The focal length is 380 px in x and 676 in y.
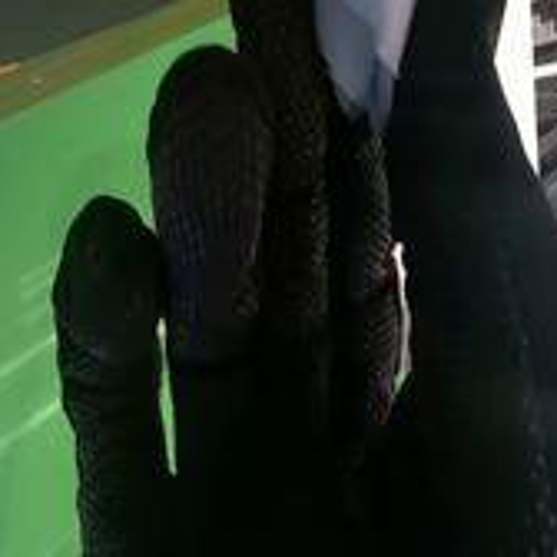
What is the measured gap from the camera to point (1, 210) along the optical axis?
3.235ft

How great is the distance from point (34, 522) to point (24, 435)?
15.8 cm

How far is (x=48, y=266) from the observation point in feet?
3.468

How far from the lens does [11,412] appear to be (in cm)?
104.2

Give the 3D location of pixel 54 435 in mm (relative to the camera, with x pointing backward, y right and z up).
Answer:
(-1104, -677, -268)

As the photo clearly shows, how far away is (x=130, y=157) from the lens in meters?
1.115

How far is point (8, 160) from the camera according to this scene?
3.222 ft

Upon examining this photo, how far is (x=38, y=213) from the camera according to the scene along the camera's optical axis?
1.030 meters

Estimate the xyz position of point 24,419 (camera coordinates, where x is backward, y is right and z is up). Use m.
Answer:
(-1.059, -0.741, -0.232)

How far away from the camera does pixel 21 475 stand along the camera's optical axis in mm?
1069

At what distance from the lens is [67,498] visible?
3.729 ft

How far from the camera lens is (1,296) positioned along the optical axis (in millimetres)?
1006

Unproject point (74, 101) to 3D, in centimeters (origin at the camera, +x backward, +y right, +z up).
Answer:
(-103.3, -58.2, 28.5)
